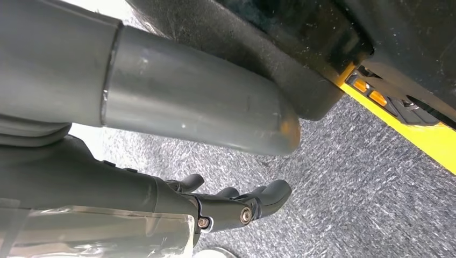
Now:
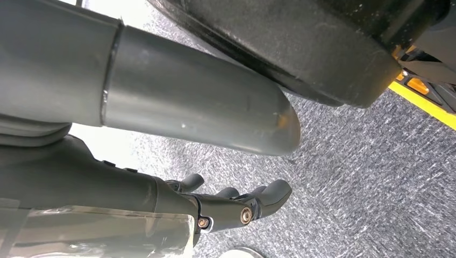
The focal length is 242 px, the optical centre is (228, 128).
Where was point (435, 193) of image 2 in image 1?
[390, 195]
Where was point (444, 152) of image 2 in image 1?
[397, 158]
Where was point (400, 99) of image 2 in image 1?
[363, 109]
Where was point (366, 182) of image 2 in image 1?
[332, 184]
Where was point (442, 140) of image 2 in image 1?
[396, 147]
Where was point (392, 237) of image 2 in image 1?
[353, 235]
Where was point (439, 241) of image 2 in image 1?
[391, 237]
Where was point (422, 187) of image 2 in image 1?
[379, 189]
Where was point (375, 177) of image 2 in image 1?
[339, 180]
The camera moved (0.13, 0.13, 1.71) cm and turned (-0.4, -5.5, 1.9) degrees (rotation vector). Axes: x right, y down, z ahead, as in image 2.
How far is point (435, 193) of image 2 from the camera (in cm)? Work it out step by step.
Match in image 1: (390, 195)
Lens distortion: small
With the camera's turn undone = (390, 195) rotated by (0.4, 5.5, -1.9) degrees = (428, 192)
Disparity in x = 428 - 435 = -7 px, too small to triangulate
Estimated depth ≈ 38.9 cm
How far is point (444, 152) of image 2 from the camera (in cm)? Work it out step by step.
Match in image 1: (397, 158)
Lens distortion: small
With the camera's turn undone = (397, 158) rotated by (0.4, 5.5, -1.9) degrees = (435, 152)
Disparity in x = 435 - 444 = -9 px, too small to triangulate
Estimated depth ≈ 38.1 cm
